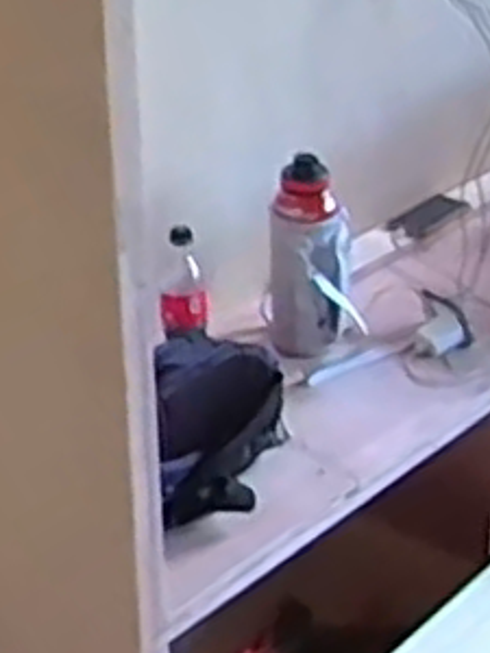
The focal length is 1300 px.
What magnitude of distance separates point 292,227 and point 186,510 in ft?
1.430

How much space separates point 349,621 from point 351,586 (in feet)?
0.199

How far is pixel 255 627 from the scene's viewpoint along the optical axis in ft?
5.717

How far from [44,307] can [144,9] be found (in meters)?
0.636

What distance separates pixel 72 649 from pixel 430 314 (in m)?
0.648

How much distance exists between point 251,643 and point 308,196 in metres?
0.584

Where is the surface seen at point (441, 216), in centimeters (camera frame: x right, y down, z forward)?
(31.6, -17.8, 207.0)

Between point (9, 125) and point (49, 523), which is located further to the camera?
point (49, 523)

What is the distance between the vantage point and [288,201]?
169.2 cm

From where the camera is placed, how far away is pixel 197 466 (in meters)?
1.439

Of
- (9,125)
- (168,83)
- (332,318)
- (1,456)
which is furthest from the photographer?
(168,83)

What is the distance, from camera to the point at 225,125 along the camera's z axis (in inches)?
76.37

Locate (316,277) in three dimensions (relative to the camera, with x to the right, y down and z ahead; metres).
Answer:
(0.095, -0.065, 1.702)

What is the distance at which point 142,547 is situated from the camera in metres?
1.316

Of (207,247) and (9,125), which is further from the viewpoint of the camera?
(207,247)

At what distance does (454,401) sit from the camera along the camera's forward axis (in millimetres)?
1665

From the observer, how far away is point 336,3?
6.418 ft

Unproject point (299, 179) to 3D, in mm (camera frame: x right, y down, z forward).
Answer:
(71, -191, 1670)

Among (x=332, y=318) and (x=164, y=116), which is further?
(x=164, y=116)

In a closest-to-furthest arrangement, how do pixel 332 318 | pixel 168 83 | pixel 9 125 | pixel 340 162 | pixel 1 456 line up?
pixel 9 125
pixel 1 456
pixel 332 318
pixel 168 83
pixel 340 162

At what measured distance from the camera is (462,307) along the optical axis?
184.4cm

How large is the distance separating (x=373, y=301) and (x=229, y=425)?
1.328 feet

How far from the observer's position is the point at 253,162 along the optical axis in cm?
196.6
